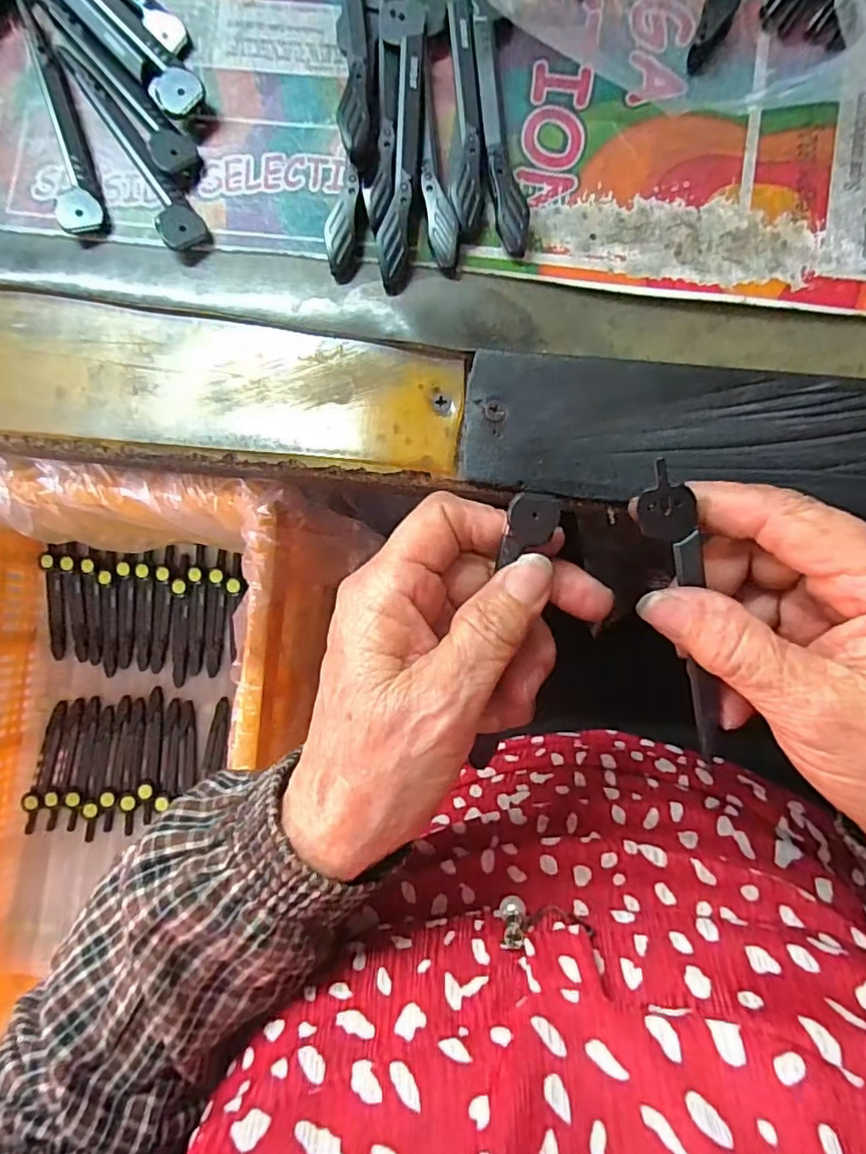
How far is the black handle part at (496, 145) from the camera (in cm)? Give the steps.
Endpoints: (479, 0), (518, 259)
Physical size ≈ 9.8 cm
Size in pixels = √((518 - 479)² + (259 - 0)²) = 262 px
Focal length ≈ 580 px
Depth = focal length × physical size / size in pixels = 580 × 9.8 / 262 = 21.7 cm
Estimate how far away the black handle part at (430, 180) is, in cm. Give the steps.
Endpoints: (425, 58), (455, 272)
Physical size ≈ 8.0 cm
Size in pixels = √((455 - 425)² + (272 - 58)²) = 216 px
Depth = focal length × physical size / size in pixels = 580 × 8.0 / 216 = 21.5 cm
